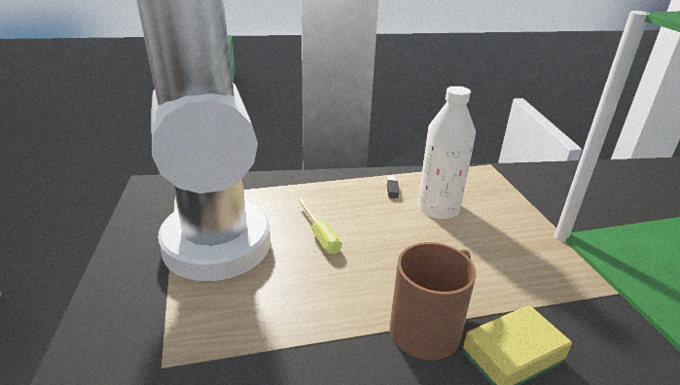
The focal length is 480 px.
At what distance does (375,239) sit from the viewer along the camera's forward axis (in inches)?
26.29

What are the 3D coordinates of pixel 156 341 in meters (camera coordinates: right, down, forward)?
(-0.197, 0.160, 0.509)

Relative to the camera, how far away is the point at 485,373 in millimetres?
487

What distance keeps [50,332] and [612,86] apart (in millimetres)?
1786

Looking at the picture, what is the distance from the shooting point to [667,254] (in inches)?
25.71

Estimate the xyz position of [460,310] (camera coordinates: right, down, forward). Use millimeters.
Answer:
(116, 115, 474)

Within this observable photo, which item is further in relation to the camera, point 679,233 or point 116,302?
point 679,233

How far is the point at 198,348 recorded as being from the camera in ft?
1.649

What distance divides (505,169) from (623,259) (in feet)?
0.831

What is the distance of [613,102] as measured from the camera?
0.567 meters

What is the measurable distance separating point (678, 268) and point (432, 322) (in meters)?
0.373

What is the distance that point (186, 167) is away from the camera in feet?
1.654

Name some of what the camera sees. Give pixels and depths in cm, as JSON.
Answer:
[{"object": "screwdriver", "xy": [324, 232], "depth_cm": 64.0}, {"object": "bottle", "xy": [447, 157], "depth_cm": 66.0}, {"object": "mug", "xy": [429, 311], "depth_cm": 46.7}, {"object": "plug", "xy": [392, 188], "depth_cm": 75.8}]

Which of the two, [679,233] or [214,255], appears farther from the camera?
[679,233]

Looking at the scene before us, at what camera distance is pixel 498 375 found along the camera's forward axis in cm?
46.9

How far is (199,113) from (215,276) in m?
0.209

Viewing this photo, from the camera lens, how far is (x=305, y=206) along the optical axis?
0.703m
